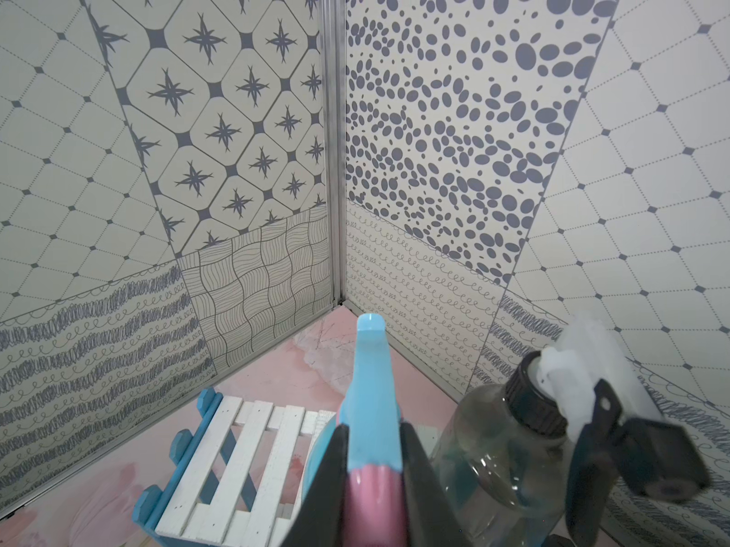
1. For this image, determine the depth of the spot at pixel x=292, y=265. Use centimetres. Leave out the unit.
70.0
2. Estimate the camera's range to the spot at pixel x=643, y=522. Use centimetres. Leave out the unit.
44.9
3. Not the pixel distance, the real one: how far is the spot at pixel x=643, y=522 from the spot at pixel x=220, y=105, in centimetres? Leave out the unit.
84.7
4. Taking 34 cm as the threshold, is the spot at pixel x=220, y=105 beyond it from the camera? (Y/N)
Y
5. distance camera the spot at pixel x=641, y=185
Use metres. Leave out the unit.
0.307
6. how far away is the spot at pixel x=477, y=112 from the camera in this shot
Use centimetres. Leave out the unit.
40.1
